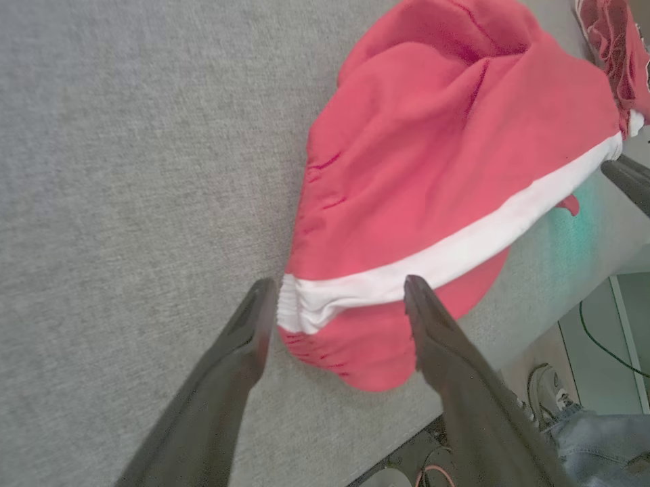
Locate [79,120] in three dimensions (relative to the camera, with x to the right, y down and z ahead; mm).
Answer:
(-84, -42, 115)

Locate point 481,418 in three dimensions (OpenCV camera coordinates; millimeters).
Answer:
(29, 33, 59)

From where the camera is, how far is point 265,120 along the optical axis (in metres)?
0.148

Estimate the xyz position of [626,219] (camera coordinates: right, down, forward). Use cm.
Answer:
(36.8, -3.0, 38.0)

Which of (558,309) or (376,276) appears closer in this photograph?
(376,276)

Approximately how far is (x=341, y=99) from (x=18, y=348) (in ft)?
0.454

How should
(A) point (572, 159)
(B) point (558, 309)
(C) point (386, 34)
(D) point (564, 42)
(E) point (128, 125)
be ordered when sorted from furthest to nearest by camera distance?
(D) point (564, 42)
(B) point (558, 309)
(A) point (572, 159)
(C) point (386, 34)
(E) point (128, 125)

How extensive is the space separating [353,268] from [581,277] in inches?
12.10

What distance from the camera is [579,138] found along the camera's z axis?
0.642 feet

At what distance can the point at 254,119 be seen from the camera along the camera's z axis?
0.146 meters

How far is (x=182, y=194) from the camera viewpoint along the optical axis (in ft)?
0.420

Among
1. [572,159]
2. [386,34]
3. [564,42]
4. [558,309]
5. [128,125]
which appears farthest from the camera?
[564,42]

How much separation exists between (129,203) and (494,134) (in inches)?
6.07

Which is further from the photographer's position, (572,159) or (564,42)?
(564,42)

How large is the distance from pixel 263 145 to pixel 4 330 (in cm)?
11.0

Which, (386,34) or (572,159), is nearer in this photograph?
(386,34)

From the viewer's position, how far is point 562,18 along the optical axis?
33.3 cm

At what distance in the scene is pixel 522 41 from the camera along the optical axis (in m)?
0.171

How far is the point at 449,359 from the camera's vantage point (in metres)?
0.072

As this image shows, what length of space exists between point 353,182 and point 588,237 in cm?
31.5

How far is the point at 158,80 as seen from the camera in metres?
0.129

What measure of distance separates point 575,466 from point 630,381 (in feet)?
1.136

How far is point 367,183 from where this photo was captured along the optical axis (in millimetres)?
129
